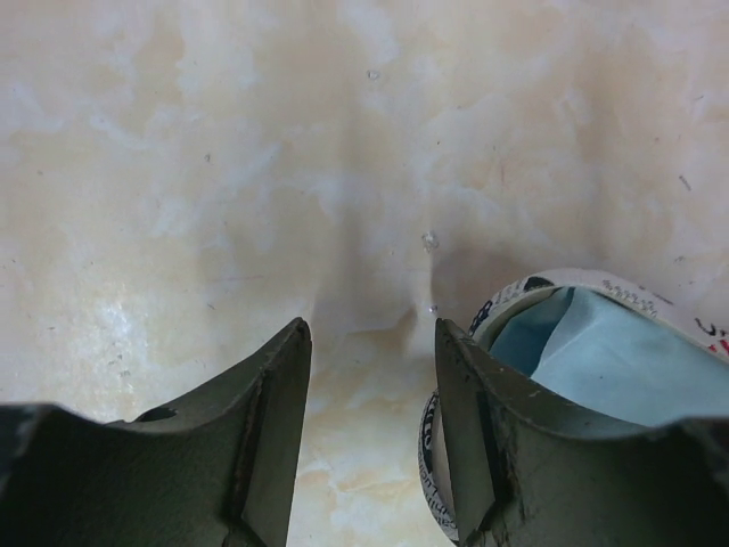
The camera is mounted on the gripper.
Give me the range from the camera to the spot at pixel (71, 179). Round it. Roughly 0.15 meters.
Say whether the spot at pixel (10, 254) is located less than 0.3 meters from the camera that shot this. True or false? True
